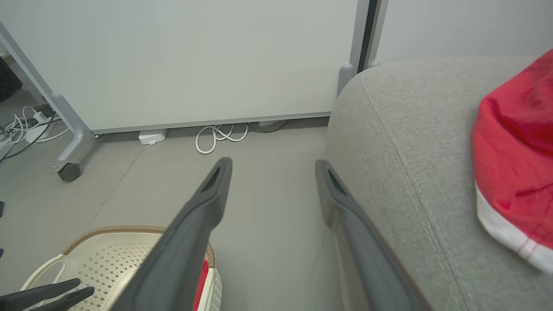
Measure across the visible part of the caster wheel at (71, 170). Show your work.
Real size: about 6.6 cm
Endpoints: (63, 179), (78, 164)
Apparent size = sqrt((78 - 63)^2 + (179 - 164)^2) = 21 px
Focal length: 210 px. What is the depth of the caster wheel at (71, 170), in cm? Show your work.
Distance from the camera = focal length * real size / apparent size = 210 * 6.6 / 21 = 66.0 cm
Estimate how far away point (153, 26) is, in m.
0.54
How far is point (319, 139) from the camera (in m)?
0.74
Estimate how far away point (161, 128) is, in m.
0.77
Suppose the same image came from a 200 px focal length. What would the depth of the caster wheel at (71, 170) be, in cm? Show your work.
Distance from the camera = focal length * real size / apparent size = 200 * 6.6 / 21 = 62.9 cm
